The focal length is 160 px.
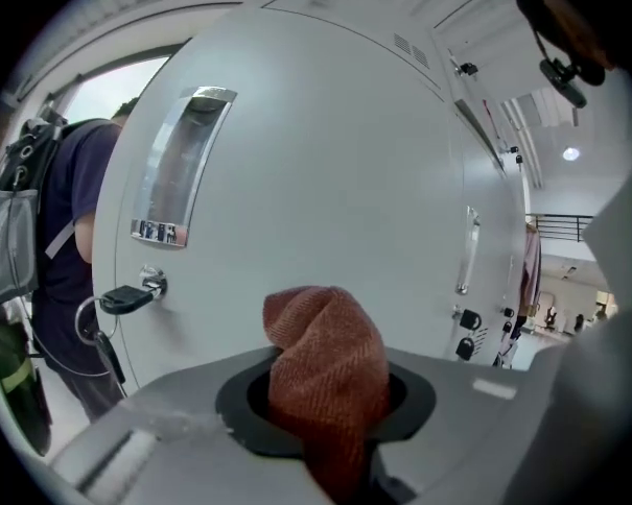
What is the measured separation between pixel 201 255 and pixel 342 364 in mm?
89

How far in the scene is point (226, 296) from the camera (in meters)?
0.080

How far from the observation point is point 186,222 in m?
0.070

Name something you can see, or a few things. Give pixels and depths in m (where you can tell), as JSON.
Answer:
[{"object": "door", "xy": [324, 168], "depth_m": 0.087}, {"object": "recessed handle", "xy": [182, 161], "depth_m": 0.064}, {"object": "key", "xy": [124, 298]}, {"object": "cloth", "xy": [326, 350], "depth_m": 0.062}]

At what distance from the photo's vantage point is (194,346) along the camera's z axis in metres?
0.077

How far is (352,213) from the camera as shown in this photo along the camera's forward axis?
94 millimetres

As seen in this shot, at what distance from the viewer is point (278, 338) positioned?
7.6 centimetres

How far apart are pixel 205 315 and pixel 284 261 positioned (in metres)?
0.058

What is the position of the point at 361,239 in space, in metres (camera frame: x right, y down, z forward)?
(0.029, -0.008, 0.098)

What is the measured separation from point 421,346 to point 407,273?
3.80 inches

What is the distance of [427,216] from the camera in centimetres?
11.2

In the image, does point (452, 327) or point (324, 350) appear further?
point (452, 327)

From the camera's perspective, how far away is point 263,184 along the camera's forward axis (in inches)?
3.11

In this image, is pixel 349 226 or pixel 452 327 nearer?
pixel 349 226

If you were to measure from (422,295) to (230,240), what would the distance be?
153 millimetres

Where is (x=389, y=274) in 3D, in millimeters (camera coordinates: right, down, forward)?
(53, 16, 107)

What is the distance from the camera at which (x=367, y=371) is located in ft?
0.185

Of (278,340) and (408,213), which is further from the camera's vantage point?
(408,213)
